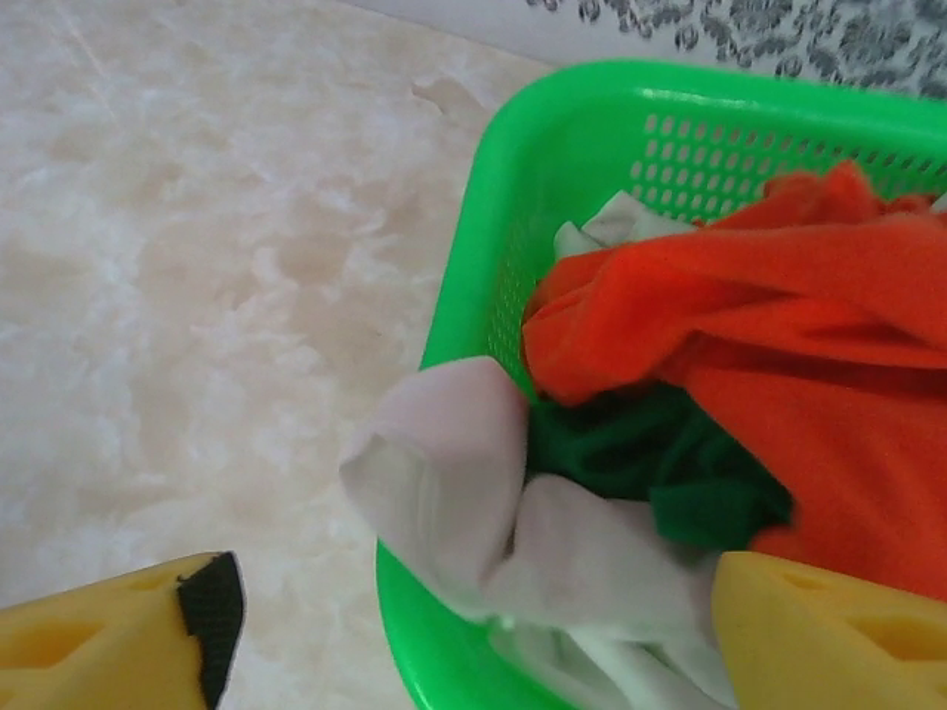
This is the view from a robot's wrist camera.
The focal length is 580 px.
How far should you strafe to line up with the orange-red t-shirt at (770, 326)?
2.5 inches to the right

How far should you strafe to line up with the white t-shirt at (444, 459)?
0.3 inches to the left

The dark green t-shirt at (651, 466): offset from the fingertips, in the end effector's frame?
2.1 inches to the right, 1.2 inches down, 2.8 inches forward

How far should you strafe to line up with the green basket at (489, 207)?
0.2 inches to the right

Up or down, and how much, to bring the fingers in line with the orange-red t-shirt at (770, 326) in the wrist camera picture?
1.0 inches up

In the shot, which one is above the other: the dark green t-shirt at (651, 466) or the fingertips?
the dark green t-shirt at (651, 466)

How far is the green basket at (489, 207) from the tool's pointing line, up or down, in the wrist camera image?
1.2 inches up

